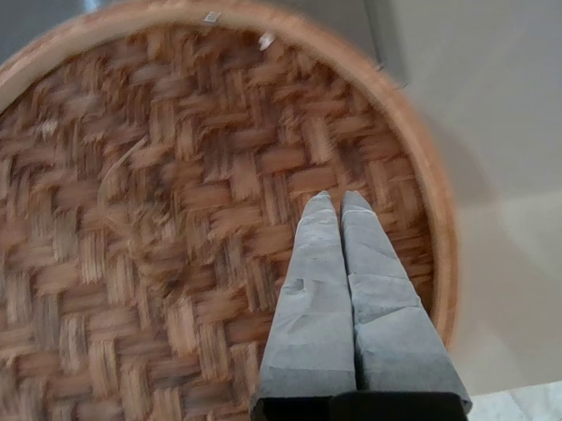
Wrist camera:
Measured in 3D, the distance from the spot at pixel (226,79) to the weave at (162,204) is 2.8 in.
distance from the spot at pixel (23,72) to the spot at pixel (277,186) is roughly 5.8 in
The estimated depth of the weave at (162,204) from the camera is 7.0 in.
The actual distance between the spot at pixel (29,378) and the spot at pixel (209,287) is close to 3.6 in.
A string stretched from the spot at pixel (289,217) to the spot at pixel (257,203) would measure 0.6 in.
The spot at pixel (257,203) lies at roughly 6.8 in from the camera.
The spot at pixel (289,217) lies at roughly 6.8 in from the camera.
